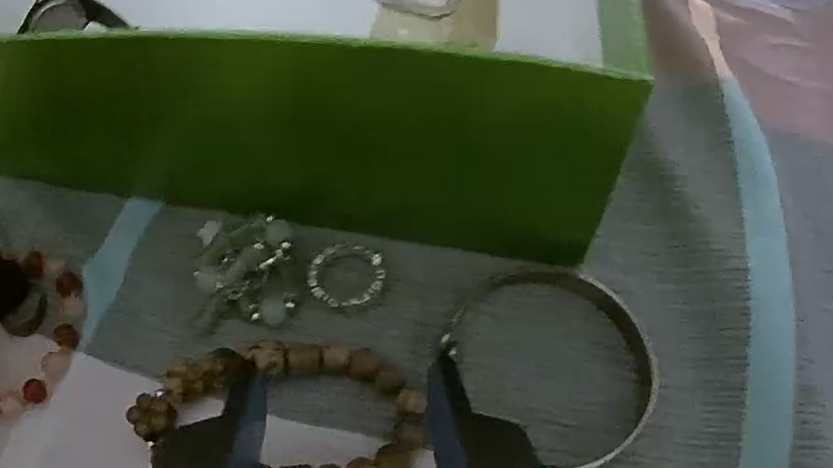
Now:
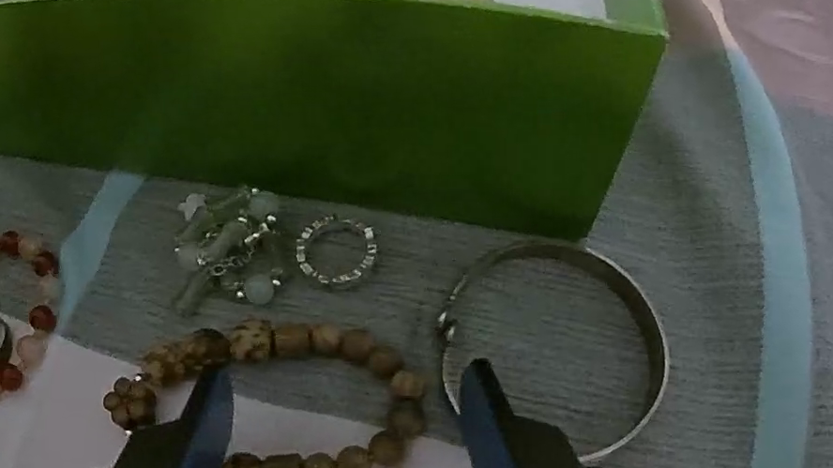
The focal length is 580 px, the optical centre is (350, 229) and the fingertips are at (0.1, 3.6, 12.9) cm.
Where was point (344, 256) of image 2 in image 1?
[354, 281]
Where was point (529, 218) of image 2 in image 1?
[527, 245]
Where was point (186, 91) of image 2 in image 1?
[204, 125]
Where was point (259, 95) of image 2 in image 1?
[274, 130]
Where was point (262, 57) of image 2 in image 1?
[274, 96]
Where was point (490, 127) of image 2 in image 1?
[489, 162]
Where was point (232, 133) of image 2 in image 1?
[247, 165]
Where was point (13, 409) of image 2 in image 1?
[37, 421]
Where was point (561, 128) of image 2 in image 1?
[555, 163]
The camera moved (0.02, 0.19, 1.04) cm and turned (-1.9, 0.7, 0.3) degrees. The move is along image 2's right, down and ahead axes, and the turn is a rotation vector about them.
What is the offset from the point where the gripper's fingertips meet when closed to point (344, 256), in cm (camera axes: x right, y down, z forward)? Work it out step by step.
In image 1: (354, 281)
Lens distortion: small
Without the rotation = (354, 281) rotated by (1.9, -0.7, -0.3) degrees = (347, 262)
Parallax in y = 262 - 256 = 6 px, too small to triangulate
Depth by eye ≈ 15.7 cm
Right of the camera = (x - centre x) * depth / focal length = (344 - 350) * 15.7 / 580 = -0.2 cm
Down from the camera = (y - centre y) * depth / focal length = (256 - 229) * 15.7 / 580 = 0.7 cm
Offset = (right, down, depth) - fingertips = (-0.2, 0.7, 15.7) - (0.1, 3.6, 12.9) = (-0.3, -2.9, 2.8) cm
Between the fingers? no
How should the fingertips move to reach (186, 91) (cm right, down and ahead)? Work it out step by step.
In image 1: (204, 125)
Lens distortion: too large to triangulate
Depth by eye ≈ 13.8 cm
Right of the camera ≈ -4.1 cm
Down from the camera ≈ -3.5 cm
Offset = (right, down, depth) - fingertips = (-4.1, -3.5, 13.8) - (0.1, 3.6, 12.9) = (-4.2, -7.1, 0.9) cm
Between the fingers? no
